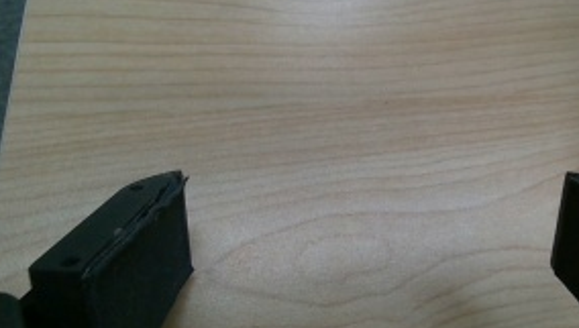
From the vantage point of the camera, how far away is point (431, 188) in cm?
12.1

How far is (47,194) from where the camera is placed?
0.364 ft

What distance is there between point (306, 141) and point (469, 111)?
0.055 metres

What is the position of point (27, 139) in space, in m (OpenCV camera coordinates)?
(-0.065, -0.006, 0.117)

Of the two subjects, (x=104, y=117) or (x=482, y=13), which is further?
(x=482, y=13)

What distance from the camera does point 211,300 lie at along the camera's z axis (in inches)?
4.01

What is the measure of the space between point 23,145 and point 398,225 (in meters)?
0.097

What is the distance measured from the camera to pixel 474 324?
104 mm

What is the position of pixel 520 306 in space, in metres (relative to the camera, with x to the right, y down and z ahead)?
(0.059, 0.036, 0.107)

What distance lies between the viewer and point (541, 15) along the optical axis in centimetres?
16.5

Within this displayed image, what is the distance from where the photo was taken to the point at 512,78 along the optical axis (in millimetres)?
146

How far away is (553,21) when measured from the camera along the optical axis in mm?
164

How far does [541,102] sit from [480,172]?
0.040 m

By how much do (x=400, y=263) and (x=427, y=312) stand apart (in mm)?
13

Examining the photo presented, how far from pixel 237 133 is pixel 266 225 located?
0.028m

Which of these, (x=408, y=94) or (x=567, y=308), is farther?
(x=408, y=94)

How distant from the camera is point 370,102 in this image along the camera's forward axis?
13.4 cm

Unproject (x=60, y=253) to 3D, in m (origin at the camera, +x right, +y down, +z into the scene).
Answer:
(-0.032, 0.013, 0.065)

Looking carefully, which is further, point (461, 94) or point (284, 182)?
point (461, 94)

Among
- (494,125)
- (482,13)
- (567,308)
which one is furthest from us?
(482,13)

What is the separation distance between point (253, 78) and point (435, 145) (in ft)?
0.190

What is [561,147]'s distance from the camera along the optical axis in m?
0.134

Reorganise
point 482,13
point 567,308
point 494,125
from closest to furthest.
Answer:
point 567,308, point 494,125, point 482,13
